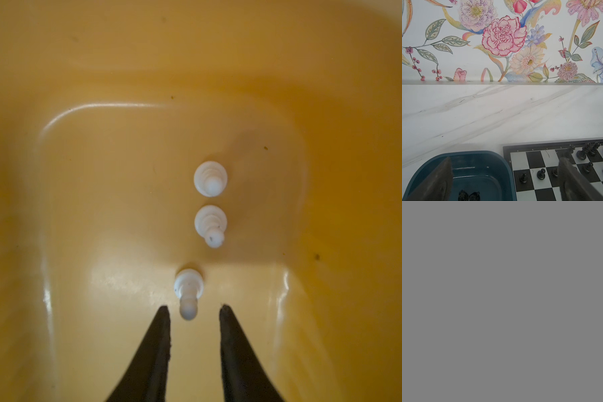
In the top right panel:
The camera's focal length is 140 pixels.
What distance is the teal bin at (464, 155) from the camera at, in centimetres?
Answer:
26.5cm
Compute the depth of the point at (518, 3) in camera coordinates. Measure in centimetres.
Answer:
41.0cm
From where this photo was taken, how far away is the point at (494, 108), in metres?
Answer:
0.440m
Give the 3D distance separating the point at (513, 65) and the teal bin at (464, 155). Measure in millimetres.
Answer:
376mm
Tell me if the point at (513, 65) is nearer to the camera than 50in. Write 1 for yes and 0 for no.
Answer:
1
